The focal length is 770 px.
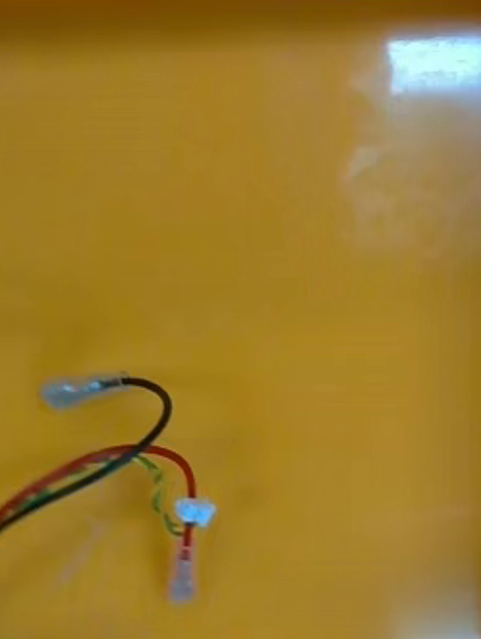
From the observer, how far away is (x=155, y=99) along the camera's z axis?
18.4cm

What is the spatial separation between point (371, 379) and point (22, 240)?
94 millimetres

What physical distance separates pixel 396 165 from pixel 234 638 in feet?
0.44

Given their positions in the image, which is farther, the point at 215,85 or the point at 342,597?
the point at 342,597

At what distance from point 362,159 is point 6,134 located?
0.276 feet

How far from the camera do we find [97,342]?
0.19 metres

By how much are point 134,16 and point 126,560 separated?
13.3 cm

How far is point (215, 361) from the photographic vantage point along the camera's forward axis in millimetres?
194

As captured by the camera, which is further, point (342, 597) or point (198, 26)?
point (342, 597)

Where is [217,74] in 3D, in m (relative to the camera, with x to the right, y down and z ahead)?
(-0.005, -0.056, 0.186)

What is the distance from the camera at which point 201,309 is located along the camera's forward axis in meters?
0.19

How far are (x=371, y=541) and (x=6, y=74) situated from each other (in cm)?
14.9

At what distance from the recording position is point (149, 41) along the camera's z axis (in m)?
0.18

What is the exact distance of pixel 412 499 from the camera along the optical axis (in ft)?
0.68

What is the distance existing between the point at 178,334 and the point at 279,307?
1.03 inches

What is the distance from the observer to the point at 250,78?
0.19 meters

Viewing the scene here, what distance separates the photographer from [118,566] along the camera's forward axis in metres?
0.20

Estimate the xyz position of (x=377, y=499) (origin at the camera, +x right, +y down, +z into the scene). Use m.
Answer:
(0.038, 0.049, 0.205)

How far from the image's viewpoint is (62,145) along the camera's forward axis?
0.599ft

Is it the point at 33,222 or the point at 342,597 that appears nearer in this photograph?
the point at 33,222

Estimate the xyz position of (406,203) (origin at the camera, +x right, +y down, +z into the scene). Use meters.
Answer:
(0.042, -0.028, 0.196)
